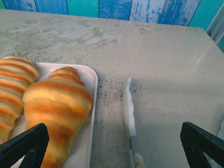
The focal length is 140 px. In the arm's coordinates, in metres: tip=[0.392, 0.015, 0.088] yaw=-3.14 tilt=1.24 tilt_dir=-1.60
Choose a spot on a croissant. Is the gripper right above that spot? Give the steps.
Croissant: pixel (56, 105)
Going straight down, the gripper lands at: (107, 160)
Offset right in the picture ≈ -0.059 m
Offset up in the picture ≈ 0.040 m
Picture right, in the arm's axes = (cos(yaw), sin(yaw)) = (cos(-3.14), sin(-3.14)) = (-1.000, -0.002)
Picture up, in the arm's axes = (-sin(yaw), cos(yaw)) = (0.002, -1.000)
Move = offset right × picture right + offset up × picture up = -0.059 × (-1.000, -0.002) + 0.040 × (0.002, -1.000) = (0.059, -0.040) m
New position = tip + move = (0.392, 0.015) + (0.059, -0.040) = (0.451, -0.025) m
Length of the move = √(0.059² + (-0.040)²) = 0.071 m
Lined up (within 0.02 m)? 0.071 ≥ 0.02, so no
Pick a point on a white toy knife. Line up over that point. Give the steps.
White toy knife: pixel (129, 112)
Going straight down, the gripper lands at: (107, 160)
Offset right in the picture ≈ 0.022 m
Offset up in the picture ≈ 0.044 m
Picture right, in the arm's axes = (cos(yaw), sin(yaw)) = (cos(-3.14), sin(-3.14)) = (-1.000, -0.002)
Picture up, in the arm's axes = (-sin(yaw), cos(yaw)) = (0.002, -1.000)
Move = offset right × picture right + offset up × picture up = 0.022 × (-1.000, -0.002) + 0.044 × (0.002, -1.000) = (-0.022, -0.044) m
New position = tip + move = (0.392, 0.015) + (-0.022, -0.044) = (0.370, -0.029) m
Length of the move = √((-0.022)² + (-0.044)²) = 0.049 m
Lined up already (within 0.02 m)? 0.049 ≥ 0.02, so no
